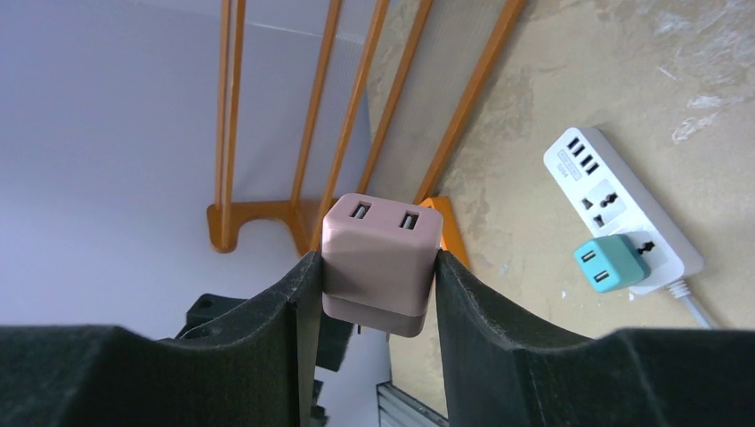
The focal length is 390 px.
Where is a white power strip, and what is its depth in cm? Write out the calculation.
Pixel: (614, 204)
Opposite edges: (557, 140), (673, 282)
Apparent size = √((673 - 557)² + (282 - 140)²) = 183 px
True size ≈ 15.7 cm
Distance from the camera = focal length × true size / apparent size = 390 × 15.7 / 183 = 33.5 cm
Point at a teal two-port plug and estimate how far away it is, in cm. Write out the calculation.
Pixel: (609, 260)
Opposite edges: (594, 238), (627, 286)
Apparent size = √((627 - 594)² + (286 - 238)²) = 58 px
True size ≈ 4.2 cm
Distance from the camera = focal length × true size / apparent size = 390 × 4.2 / 58 = 28.2 cm
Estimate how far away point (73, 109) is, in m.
0.587
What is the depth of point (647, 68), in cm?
32.8
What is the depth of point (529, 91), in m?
0.436
